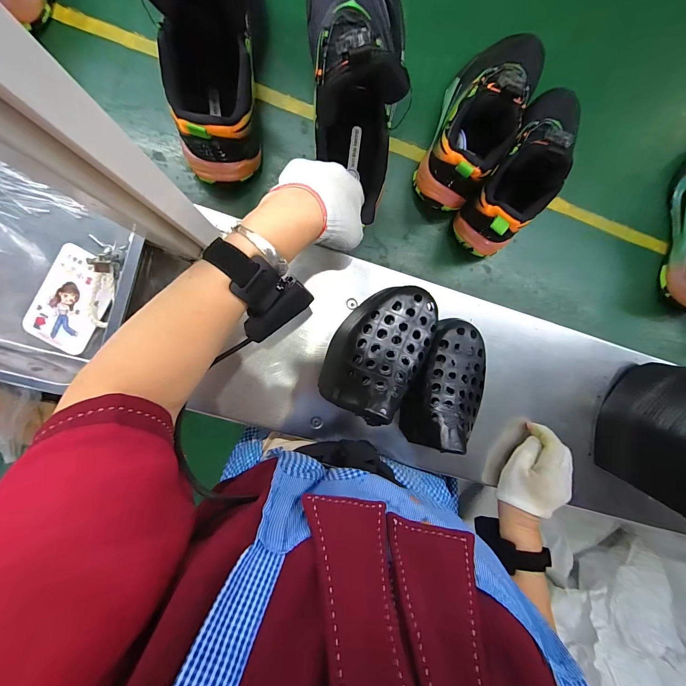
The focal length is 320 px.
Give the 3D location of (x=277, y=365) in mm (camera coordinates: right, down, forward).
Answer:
(-79, 27, 396)

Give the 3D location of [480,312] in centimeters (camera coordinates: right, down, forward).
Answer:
(18.2, -4.0, 40.9)

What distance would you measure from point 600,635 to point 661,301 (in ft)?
1.803

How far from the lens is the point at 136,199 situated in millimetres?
219

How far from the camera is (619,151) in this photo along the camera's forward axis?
1.817 feet

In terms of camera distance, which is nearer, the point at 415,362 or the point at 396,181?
the point at 415,362

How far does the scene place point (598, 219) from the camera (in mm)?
449

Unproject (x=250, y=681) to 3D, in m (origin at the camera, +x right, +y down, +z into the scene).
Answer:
(-0.040, 0.147, 0.140)

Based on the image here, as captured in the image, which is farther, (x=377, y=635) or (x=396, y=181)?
(x=396, y=181)

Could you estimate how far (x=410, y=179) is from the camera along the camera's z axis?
1.413ft

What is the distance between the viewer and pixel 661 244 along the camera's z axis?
460 millimetres

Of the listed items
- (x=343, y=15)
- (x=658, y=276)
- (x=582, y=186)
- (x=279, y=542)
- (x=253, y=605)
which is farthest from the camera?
(x=582, y=186)

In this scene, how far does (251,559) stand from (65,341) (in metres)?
0.341

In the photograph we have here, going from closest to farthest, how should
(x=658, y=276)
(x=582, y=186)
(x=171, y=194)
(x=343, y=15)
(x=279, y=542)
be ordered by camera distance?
(x=279, y=542), (x=171, y=194), (x=343, y=15), (x=658, y=276), (x=582, y=186)

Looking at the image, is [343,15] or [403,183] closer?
[343,15]

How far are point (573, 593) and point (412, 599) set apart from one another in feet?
1.958

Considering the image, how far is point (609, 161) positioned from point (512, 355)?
460mm

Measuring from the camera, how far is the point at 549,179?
341 mm

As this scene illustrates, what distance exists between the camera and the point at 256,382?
39.5 cm

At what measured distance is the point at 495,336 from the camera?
415 mm

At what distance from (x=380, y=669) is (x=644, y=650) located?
0.715 m

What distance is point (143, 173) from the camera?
0.207 meters

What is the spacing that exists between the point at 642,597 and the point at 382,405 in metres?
0.655
